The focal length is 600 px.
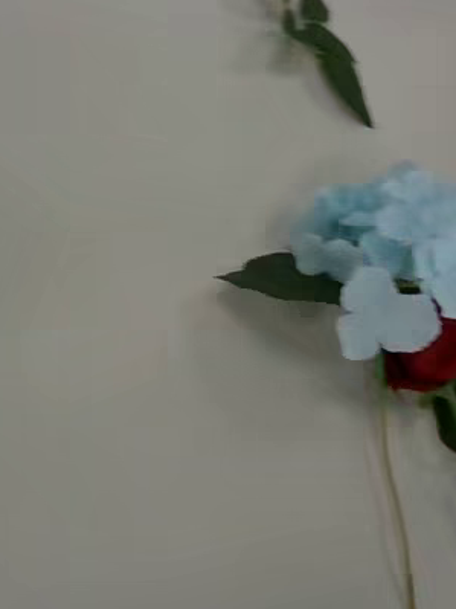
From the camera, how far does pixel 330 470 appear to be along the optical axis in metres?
0.400

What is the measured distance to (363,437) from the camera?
1.386 feet

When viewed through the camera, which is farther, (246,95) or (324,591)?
(246,95)

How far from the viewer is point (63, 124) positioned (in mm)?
377

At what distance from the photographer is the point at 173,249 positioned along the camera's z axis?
38.9 cm

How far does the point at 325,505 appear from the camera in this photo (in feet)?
1.278

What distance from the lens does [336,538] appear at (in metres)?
0.387

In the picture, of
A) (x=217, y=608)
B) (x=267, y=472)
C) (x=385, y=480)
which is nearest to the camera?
(x=217, y=608)

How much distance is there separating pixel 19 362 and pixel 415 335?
0.743 feet

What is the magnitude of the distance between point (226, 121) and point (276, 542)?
0.294 m

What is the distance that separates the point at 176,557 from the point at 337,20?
0.471 m

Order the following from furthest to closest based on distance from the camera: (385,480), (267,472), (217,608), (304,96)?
1. (304,96)
2. (385,480)
3. (267,472)
4. (217,608)

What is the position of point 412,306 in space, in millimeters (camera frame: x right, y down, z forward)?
(109, 1, 351)

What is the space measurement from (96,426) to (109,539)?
0.200 ft

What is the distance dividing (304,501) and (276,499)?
0.021 m

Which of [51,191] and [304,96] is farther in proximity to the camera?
[304,96]

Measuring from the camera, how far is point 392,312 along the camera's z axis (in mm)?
353

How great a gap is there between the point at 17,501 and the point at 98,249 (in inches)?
5.90

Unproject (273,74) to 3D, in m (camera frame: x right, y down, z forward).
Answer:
(0.037, -0.184, 0.483)

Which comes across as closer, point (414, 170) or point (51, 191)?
point (51, 191)

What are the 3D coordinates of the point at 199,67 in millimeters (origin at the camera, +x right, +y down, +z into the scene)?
(-21, -174, 446)

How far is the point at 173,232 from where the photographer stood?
1.289ft

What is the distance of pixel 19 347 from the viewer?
1.060 feet
